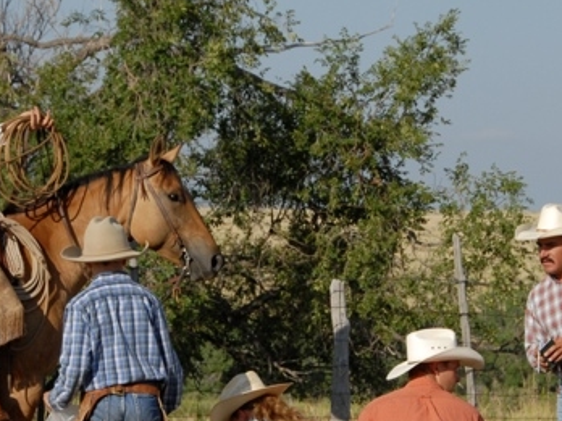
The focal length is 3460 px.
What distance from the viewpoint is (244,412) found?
16422 millimetres

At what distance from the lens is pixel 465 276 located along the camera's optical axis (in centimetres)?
2463

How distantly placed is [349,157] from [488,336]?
5.52 ft

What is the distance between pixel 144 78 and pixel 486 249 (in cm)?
283

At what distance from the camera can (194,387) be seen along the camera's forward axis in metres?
30.8

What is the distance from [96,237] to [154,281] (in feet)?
28.2

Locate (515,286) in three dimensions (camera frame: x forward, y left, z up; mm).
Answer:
(25403, -1722, -556)

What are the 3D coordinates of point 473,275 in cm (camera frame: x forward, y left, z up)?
(2520, -140, -47)

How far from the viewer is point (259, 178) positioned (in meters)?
26.6

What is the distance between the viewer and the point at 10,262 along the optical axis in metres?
19.8

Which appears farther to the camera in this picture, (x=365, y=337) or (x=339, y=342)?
(x=365, y=337)

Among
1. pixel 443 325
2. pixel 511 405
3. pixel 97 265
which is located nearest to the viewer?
pixel 97 265

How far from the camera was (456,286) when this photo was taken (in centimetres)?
2504

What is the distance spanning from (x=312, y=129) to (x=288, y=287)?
1335mm

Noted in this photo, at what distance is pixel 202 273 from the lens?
68.7ft

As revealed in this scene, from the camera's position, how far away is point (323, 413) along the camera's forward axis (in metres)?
34.9

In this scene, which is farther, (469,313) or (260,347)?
(260,347)

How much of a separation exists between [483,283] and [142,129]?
2644 mm

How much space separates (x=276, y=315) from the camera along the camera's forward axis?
89.1ft

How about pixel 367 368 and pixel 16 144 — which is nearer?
pixel 16 144

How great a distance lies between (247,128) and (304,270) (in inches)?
50.3

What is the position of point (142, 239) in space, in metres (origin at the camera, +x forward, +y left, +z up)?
(20.88, 0.83, -0.18)

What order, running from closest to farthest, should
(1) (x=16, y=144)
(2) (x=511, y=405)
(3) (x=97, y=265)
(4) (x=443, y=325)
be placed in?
(3) (x=97, y=265) < (1) (x=16, y=144) < (4) (x=443, y=325) < (2) (x=511, y=405)
